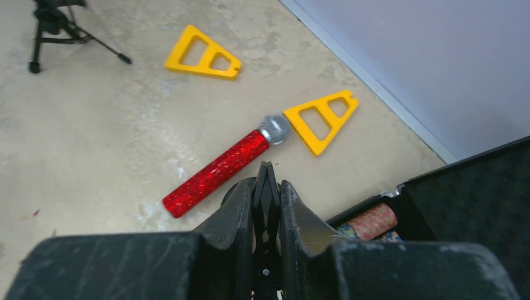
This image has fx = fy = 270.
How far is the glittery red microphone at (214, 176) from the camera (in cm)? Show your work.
Real size: about 22.5 cm
Edges: (170, 212), (286, 119)
Size in pixels = sqrt((286 - 170)^2 + (212 - 119)^2) = 149 px
Depth = focal length * real size / size in pixels = 270 * 22.5 / 149 = 40.8 cm
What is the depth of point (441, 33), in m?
0.371
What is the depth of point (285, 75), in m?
0.502
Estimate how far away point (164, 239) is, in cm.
3.4
